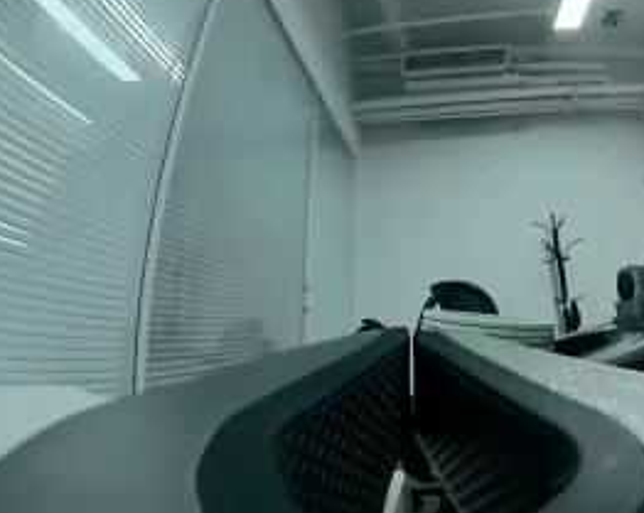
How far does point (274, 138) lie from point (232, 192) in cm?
43.6

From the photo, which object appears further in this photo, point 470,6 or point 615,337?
point 470,6

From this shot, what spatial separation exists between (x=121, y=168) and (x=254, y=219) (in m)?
0.656

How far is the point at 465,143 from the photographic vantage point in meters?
3.040

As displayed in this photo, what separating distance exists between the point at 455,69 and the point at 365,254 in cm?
167.7

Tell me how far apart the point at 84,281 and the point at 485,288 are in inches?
105.86

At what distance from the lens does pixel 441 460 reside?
9.9cm

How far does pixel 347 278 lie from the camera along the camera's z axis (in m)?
2.787

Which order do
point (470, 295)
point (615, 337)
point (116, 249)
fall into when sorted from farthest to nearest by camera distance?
point (470, 295)
point (116, 249)
point (615, 337)

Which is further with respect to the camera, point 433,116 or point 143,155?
point 433,116

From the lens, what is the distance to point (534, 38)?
8.008 feet

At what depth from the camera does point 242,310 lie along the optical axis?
4.493 feet

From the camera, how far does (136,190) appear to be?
887mm

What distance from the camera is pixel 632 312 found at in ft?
0.557

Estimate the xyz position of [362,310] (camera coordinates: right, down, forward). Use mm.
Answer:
(308, 431, 2996)

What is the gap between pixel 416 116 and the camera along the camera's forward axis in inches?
116.15

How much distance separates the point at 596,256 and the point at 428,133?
1846 millimetres

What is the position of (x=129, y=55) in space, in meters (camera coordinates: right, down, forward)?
(-0.493, -0.449, 0.796)

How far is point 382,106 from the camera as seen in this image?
2.905 meters

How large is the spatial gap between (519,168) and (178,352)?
293.8 centimetres

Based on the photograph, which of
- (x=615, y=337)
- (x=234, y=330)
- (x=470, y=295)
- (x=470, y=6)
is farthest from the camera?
(x=470, y=6)

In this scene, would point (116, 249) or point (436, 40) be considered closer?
point (116, 249)

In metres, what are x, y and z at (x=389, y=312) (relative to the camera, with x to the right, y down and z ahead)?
(0.513, 0.454, 2.954)
